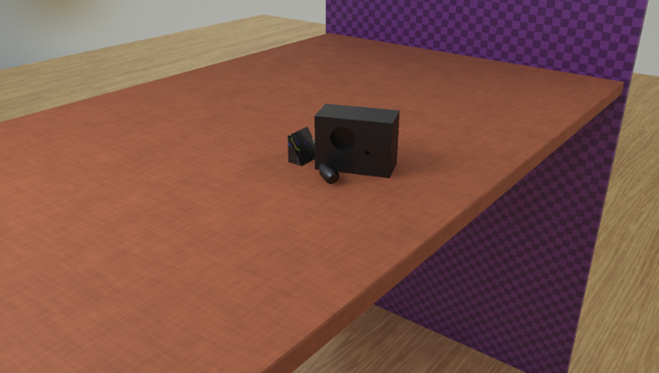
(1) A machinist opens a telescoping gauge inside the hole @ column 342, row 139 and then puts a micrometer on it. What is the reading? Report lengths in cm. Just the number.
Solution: 3.9
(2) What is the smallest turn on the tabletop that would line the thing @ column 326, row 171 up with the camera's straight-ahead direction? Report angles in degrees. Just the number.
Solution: 21
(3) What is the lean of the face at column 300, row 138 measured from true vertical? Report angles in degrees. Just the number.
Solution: 31
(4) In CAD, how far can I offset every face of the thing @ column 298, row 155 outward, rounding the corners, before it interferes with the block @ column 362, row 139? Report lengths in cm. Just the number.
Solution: 0.6
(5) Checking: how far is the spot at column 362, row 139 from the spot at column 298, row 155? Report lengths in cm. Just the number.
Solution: 11.6
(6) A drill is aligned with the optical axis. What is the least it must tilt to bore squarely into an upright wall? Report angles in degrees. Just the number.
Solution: 26
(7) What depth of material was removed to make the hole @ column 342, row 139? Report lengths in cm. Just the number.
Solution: 1.6
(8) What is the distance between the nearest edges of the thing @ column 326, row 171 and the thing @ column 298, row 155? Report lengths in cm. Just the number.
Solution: 4.4
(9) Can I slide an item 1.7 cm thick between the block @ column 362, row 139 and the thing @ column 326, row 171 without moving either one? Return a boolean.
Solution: False
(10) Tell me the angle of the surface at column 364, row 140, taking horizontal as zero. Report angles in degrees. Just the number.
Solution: 90
